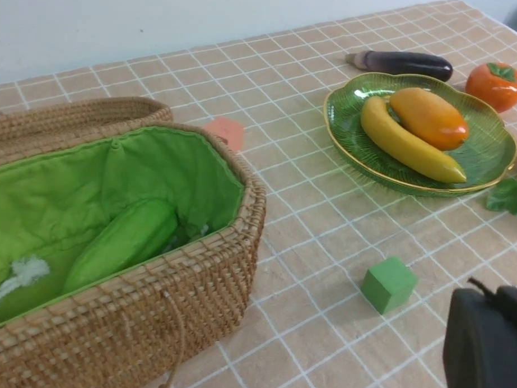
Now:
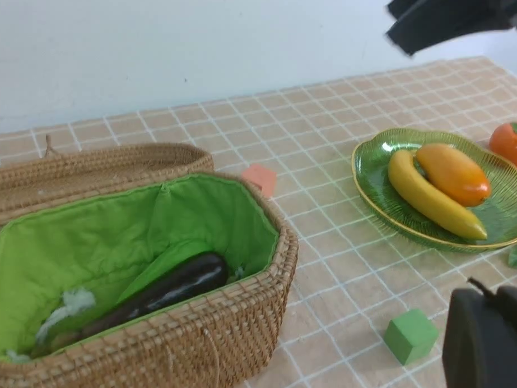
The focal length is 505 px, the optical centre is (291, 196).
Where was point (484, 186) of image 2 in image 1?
[462, 129]
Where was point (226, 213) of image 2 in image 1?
[186, 168]
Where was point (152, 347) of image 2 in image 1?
[105, 314]
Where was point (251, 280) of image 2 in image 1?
[214, 236]
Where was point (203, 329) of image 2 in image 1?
[162, 292]
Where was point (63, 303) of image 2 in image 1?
[13, 273]
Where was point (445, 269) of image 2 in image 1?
[422, 216]
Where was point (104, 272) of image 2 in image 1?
[57, 238]
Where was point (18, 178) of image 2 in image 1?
out of view
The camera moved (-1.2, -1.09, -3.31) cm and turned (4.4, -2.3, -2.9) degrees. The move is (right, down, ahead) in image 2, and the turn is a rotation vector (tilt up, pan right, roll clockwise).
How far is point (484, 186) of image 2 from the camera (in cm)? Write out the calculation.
In image 1: (462, 129)
Lens distortion: small
With the camera's turn undone = (462, 129) rotated by (-4.4, 2.3, 2.9) degrees = (486, 177)
Parallax in y = 177 - 186 = -9 px, too small to triangulate
Depth by eye ~ 67.6 cm
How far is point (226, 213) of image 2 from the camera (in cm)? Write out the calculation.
In image 1: (186, 168)
Lens distortion: small
With the camera's turn undone = (186, 168) rotated by (-4.4, 2.3, 2.9) degrees = (208, 202)
Parallax in x = 208 - 226 = -18 px
Pixels from centre = 208 - 291 = -83 px
Depth = (focal length * move right - pixels from centre * move ahead) / parallax = (505 * (-1.2) - (-83) * (-3.31)) / (-18) = (-606 - 274.73) / (-18) = -880.73 / (-18) = 48.9 cm
